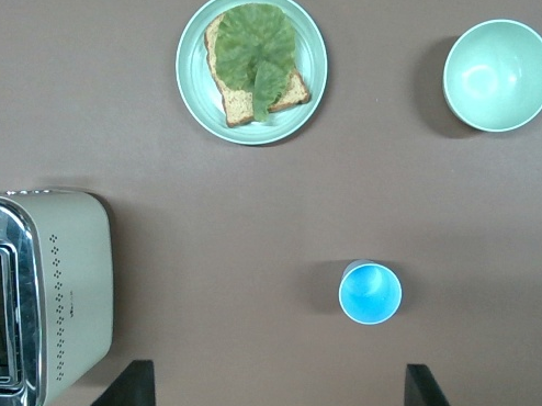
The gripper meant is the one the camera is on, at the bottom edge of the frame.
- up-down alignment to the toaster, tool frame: up by 14 millimeters
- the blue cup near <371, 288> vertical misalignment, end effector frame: down by 61 millimeters
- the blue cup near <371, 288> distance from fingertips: 440 millimeters
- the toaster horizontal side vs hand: left
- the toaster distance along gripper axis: 272 millimeters
